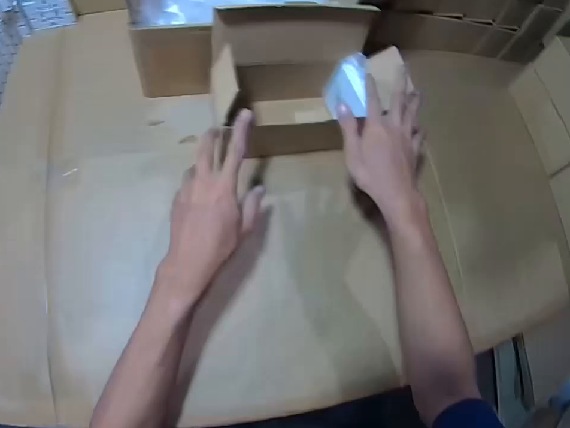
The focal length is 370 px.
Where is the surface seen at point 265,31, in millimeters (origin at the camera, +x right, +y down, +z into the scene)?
(-16, -219, 409)

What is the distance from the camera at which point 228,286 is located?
458 mm

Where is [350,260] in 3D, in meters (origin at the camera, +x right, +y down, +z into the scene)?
(0.092, 0.064, 0.503)

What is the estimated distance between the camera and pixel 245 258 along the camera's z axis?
1.552 ft

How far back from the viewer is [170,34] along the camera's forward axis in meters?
0.409

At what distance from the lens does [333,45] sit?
1.519 ft

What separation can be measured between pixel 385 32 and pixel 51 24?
59.8cm

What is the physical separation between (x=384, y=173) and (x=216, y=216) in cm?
18.9

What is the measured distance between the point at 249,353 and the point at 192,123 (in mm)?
337

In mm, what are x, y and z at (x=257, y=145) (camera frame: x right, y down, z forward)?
(-38, -98, 522)

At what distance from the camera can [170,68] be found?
1.460ft

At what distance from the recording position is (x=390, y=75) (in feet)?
1.467

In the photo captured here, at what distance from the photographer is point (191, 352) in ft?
1.388

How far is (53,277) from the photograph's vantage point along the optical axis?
16.15 inches

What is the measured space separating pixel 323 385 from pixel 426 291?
18.0 centimetres

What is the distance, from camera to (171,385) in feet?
1.122
